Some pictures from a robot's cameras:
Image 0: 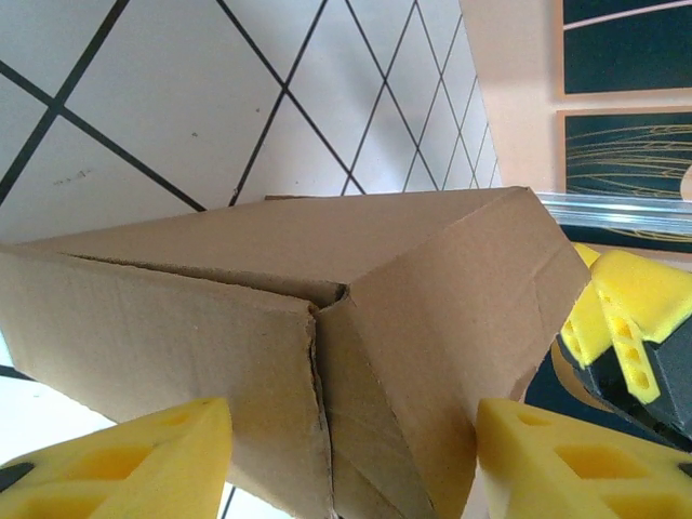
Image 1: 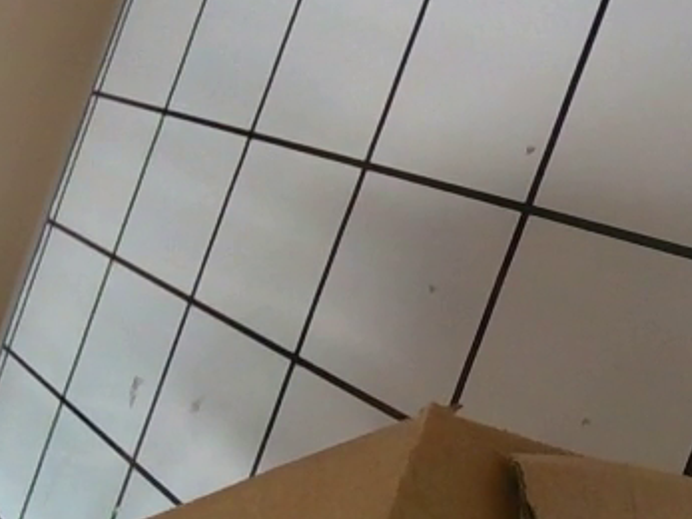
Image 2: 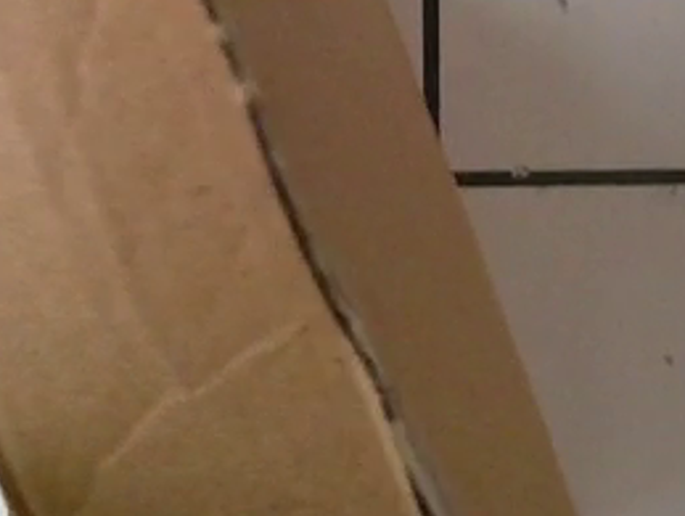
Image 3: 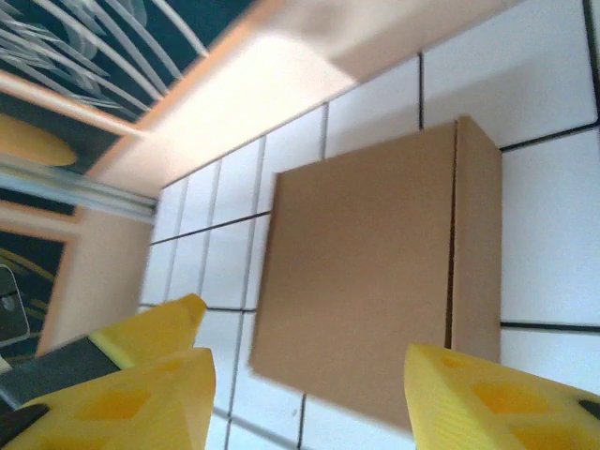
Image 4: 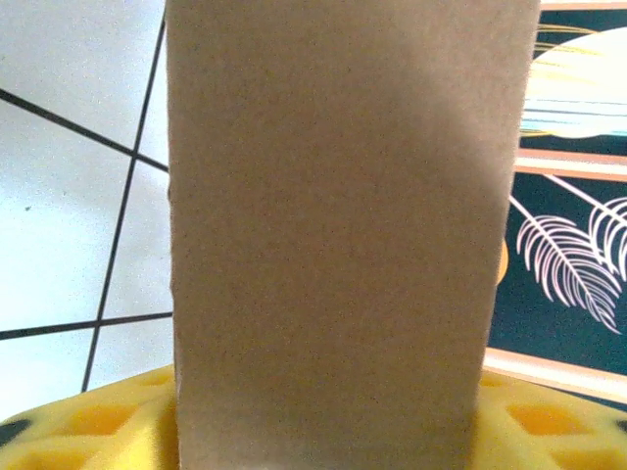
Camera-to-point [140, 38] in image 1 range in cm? 58.1cm
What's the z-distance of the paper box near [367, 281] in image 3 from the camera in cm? 20.7cm
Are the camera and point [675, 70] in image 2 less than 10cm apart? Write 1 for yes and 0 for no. 0
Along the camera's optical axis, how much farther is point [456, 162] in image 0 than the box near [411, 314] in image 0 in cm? 49.3cm
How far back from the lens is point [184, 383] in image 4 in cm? 6.3cm
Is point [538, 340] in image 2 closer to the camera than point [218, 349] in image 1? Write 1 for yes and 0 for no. 1
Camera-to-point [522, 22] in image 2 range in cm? 24.3cm
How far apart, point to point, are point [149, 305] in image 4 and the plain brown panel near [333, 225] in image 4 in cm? 23.8cm
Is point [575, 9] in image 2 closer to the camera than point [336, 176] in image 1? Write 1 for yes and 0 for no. 1
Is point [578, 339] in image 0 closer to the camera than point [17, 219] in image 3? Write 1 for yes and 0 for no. 1
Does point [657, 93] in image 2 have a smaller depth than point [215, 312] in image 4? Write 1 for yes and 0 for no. 0
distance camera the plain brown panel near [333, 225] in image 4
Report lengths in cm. 5.9cm
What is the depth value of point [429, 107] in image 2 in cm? 24.4cm
